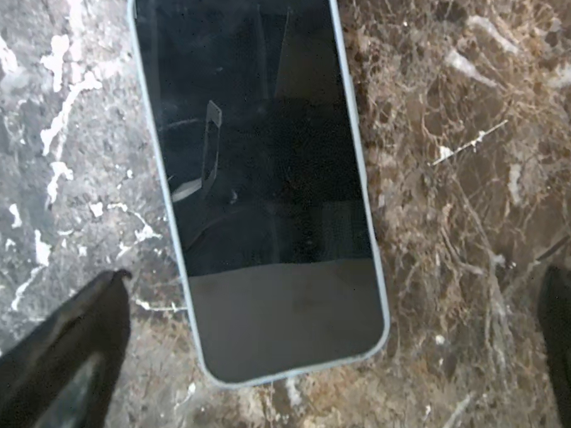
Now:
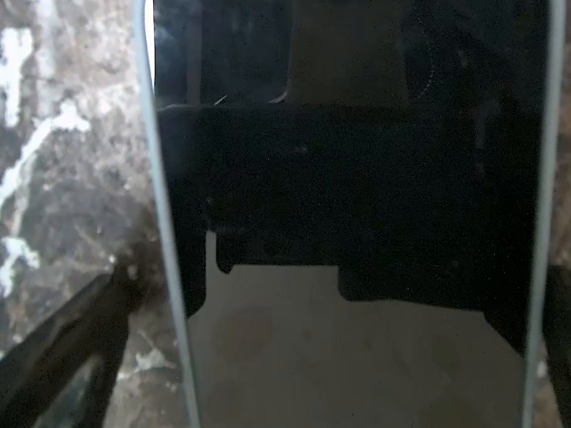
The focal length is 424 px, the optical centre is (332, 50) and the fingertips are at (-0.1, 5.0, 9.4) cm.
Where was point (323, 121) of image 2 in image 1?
[228, 52]
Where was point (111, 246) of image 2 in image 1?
[116, 158]
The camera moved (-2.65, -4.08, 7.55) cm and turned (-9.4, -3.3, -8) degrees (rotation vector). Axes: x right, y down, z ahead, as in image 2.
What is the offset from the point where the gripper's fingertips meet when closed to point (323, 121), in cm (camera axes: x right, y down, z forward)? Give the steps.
Match in image 1: (228, 52)
Lens distortion: small
With the camera's turn undone = (228, 52) rotated by (9.4, 3.3, 8) degrees = (258, -30)
Shift in y = -30 - 121 = -151 px
Pixels from centre = -30 - 50 = -80 px
Depth = (focal length * move down - pixels from centre * move ahead) / shift = (424 * (-4.08) - (-80) * 7.55) / (-151) = (-1729.92 - (-604)) / (-151) = -1125.92 / (-151) = 7.5 cm
Right of the camera = (x - centre x) * depth / focal length = (323 - 332) * 7.5 / 424 = -0.2 cm
Down from the camera = (y - centre y) * depth / focal length = (121 - 50) * 7.5 / 424 = 1.3 cm
From the fingertips = (right, down, depth) - fingertips = (-0.2, 1.3, 7.5) - (-0.1, 5.0, 9.4) = (-0.1, -3.7, -1.9) cm
Would the fingertips close on that exact spot? no
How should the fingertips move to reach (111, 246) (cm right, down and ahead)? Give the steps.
Match in image 1: (116, 158)
Lens distortion: small
With the camera's turn undone = (116, 158) rotated by (9.4, 3.3, 8) degrees = (143, 57)
Shift in y = 57 - 246 = -189 px
Pixels from centre = 57 - 50 = 7 px
Depth = (focal length * move down - pixels from centre * move ahead) / shift = (424 * (-4.08) - 7 * 7.55) / (-189) = (-1729.92 - 52.85) / (-189) = -1782.77 / (-189) = 9.4 cm
Right of the camera: about -4.9 cm
Down from the camera: about 4.1 cm
From the fingertips = (right, down, depth) - fingertips = (-4.9, 4.1, 9.4) - (-0.1, 5.0, 9.4) = (-4.8, -0.9, 0.0) cm
Would the fingertips close on that exact spot? maybe
